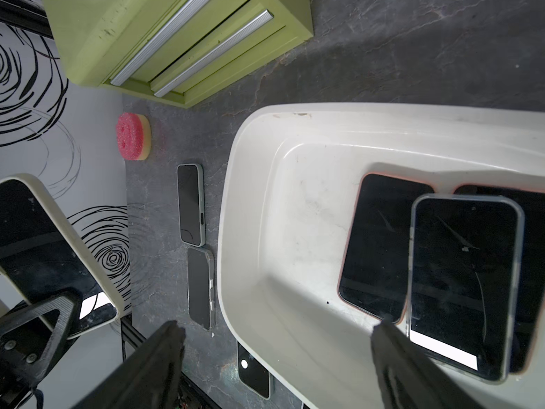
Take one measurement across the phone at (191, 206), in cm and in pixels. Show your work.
True size ~ 14.9 cm
Opposite edges: (189, 164), (193, 245)
Apparent size = sqrt((193 - 189)**2 + (245 - 164)**2) = 81 px
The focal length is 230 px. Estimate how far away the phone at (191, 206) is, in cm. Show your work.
Depth = focal length * true size / apparent size = 230 * 14.9 / 81 = 42.3 cm
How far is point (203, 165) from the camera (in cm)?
44.3
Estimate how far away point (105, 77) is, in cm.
31.2
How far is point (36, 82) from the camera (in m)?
0.538
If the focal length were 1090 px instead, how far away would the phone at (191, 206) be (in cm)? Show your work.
Depth = focal length * true size / apparent size = 1090 * 14.9 / 81 = 200.5 cm
